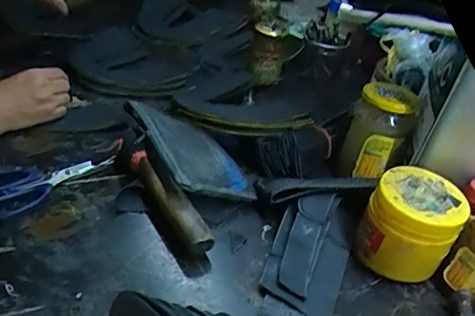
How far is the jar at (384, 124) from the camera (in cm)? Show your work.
Endpoints: (394, 84), (362, 177)
Real span ≈ 12.9 cm
Span in pixels = √((394 - 362)² + (177 - 84)²) = 98 px
Focal length ≈ 490 px
Distance = focal length · real span / span in pixels = 490 · 12.9 / 98 = 64.5 cm
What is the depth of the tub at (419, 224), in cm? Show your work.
Endpoints: (438, 174), (382, 277)
Real span ≈ 12.8 cm
Span in pixels = √((438 - 382)² + (277 - 174)²) = 117 px
Distance = focal length · real span / span in pixels = 490 · 12.8 / 117 = 53.6 cm
